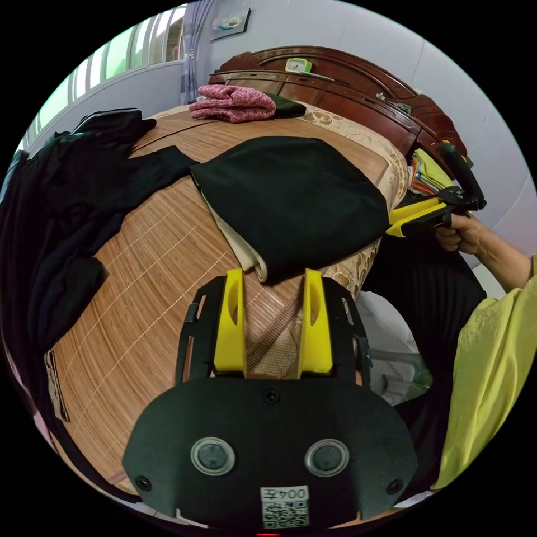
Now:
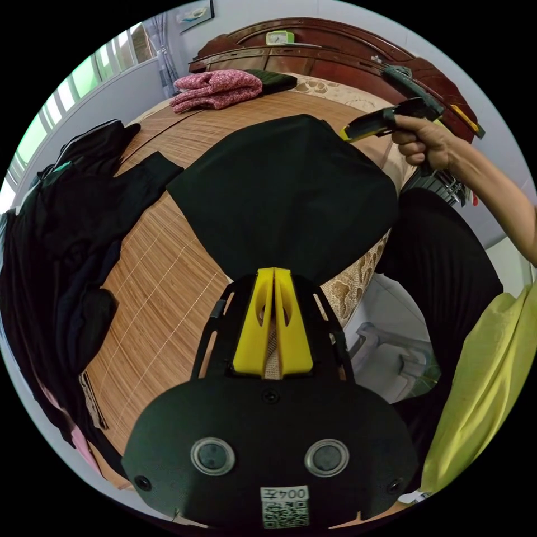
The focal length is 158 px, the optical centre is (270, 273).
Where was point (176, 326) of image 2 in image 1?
[173, 303]
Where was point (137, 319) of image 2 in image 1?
[127, 293]
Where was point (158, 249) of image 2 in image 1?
[164, 227]
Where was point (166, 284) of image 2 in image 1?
[169, 259]
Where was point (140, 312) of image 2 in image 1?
[132, 286]
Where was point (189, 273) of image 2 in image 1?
[197, 250]
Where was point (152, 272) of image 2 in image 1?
[155, 247]
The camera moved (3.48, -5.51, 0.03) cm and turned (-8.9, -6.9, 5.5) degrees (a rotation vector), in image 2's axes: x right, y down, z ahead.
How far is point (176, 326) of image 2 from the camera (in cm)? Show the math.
Same point in image 1: (173, 303)
Lens distortion: too large to triangulate
Depth ≈ 18.7 cm
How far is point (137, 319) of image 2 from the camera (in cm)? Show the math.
Same point in image 1: (127, 293)
Lens distortion: too large to triangulate
Depth ≈ 18.9 cm
